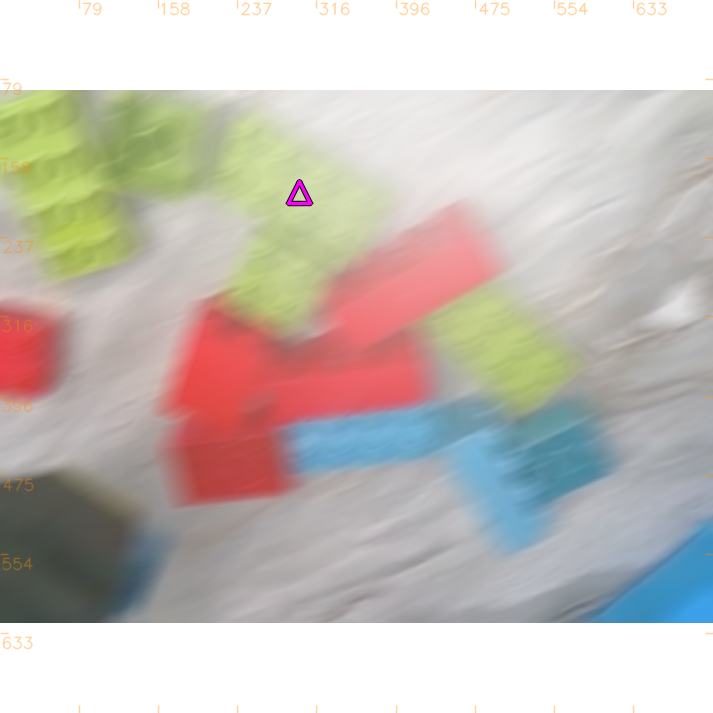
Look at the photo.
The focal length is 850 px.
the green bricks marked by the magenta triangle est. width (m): 0.032
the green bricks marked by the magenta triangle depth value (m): 0.310
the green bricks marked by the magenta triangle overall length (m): 0.064
